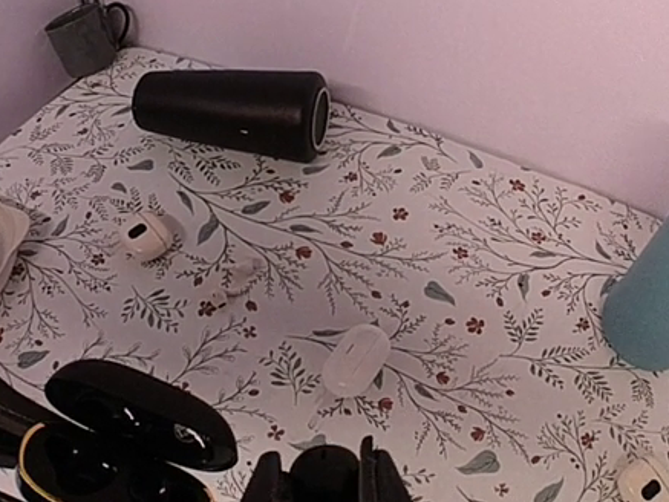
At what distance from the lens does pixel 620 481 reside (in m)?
0.348

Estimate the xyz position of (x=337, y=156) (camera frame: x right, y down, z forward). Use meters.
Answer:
(0.004, -0.105, 0.575)

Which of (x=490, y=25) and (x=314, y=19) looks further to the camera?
(x=314, y=19)

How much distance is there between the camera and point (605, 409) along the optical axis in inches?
15.59

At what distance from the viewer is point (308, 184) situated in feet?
1.797

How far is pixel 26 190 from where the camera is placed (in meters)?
0.528

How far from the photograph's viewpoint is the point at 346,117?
24.38 inches

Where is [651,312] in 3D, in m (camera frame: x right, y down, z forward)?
(0.261, 0.056, 0.377)

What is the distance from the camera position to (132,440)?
123 millimetres

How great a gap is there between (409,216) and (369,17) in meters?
0.225

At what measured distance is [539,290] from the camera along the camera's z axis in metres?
0.471

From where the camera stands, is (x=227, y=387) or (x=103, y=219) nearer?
(x=227, y=387)

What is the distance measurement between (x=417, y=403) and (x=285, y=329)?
0.126m

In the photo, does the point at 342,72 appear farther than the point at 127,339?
Yes

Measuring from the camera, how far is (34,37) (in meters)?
0.625

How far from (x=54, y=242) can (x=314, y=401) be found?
0.310 m

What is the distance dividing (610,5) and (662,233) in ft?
0.716
